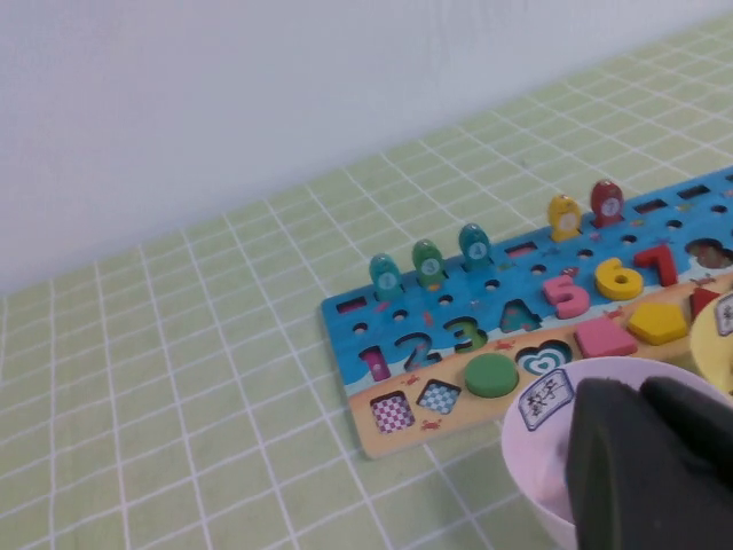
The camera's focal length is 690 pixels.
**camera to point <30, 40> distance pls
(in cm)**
About 64.1 cm

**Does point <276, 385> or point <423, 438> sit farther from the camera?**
Point <276, 385>

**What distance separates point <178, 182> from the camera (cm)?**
About 76.0 cm

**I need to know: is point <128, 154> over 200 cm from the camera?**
No

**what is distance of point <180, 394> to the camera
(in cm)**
About 54.2 cm

